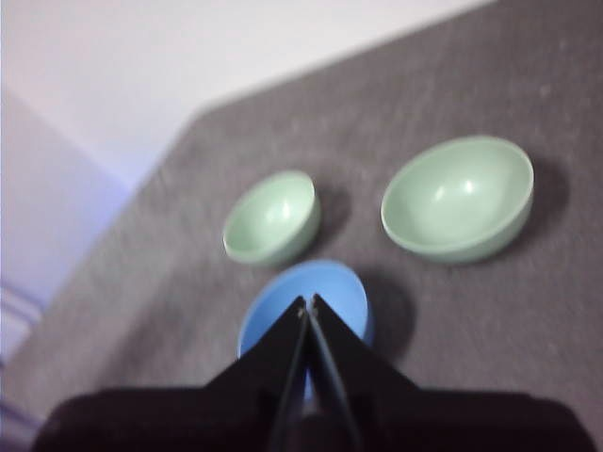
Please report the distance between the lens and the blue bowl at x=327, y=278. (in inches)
About 16.7 in
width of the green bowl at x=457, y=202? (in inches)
About 5.5 in
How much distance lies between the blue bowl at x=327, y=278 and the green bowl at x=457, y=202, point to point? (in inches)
About 6.2 in
